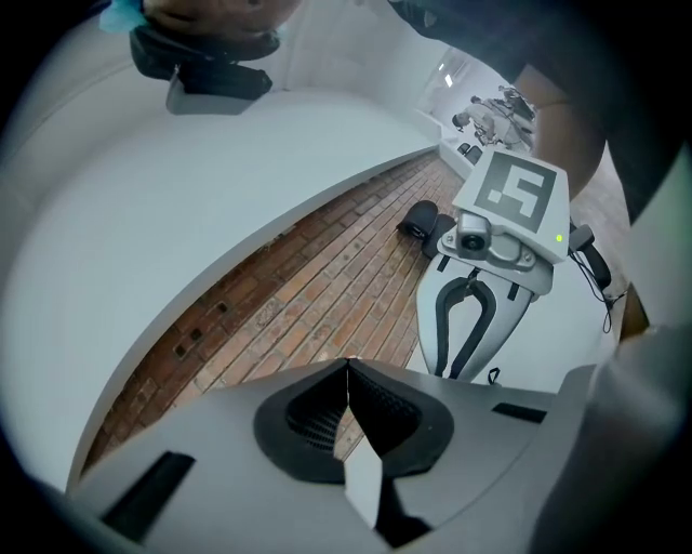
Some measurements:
As for the spot at pixel (x=496, y=240) and the spot at pixel (x=440, y=249), the farther away is the spot at pixel (x=440, y=249).
In this image, the depth of the spot at pixel (x=465, y=233) is roughly 0.10 meters.
Between the spot at pixel (x=416, y=145) and the spot at pixel (x=493, y=322), the object deeper in the scene is the spot at pixel (x=416, y=145).
The z-distance from the camera to the spot at pixel (x=269, y=188) is 0.49 meters.
The spot at pixel (x=433, y=135) and the spot at pixel (x=440, y=249) sit about 3.49 meters from each other.
